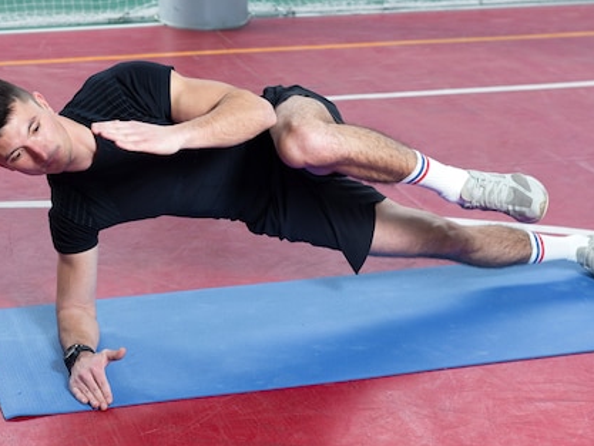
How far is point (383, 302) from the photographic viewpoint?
4.82 meters

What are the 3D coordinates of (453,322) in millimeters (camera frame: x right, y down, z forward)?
(615, 392, 4652)

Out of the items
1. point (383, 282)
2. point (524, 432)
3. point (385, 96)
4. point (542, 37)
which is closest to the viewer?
point (524, 432)

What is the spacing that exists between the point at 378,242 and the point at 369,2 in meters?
6.14

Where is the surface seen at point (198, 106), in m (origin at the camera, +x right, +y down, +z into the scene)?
(-0.35, -0.42, 4.25)

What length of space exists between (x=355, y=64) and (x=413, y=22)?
1.50m

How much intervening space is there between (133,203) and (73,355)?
0.57 metres

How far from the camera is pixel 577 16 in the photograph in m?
10.0

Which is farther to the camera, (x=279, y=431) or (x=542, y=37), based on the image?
(x=542, y=37)

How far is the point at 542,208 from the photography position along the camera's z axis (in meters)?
4.46

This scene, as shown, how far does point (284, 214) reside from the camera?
4426mm

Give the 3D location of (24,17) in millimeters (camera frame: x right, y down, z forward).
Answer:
(-2196, -1655, 9566)

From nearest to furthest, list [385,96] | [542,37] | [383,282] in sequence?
[383,282]
[385,96]
[542,37]

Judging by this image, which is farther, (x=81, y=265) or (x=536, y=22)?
(x=536, y=22)

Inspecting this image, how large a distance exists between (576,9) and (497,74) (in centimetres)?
245

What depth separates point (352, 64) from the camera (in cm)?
843

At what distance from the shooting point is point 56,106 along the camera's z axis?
7.34m

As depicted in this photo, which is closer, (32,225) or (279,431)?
(279,431)

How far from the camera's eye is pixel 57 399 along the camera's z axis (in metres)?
4.06

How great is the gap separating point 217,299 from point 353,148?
1053 mm

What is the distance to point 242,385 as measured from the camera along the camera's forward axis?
417 centimetres

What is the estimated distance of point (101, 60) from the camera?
842 cm

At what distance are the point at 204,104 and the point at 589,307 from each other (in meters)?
1.78
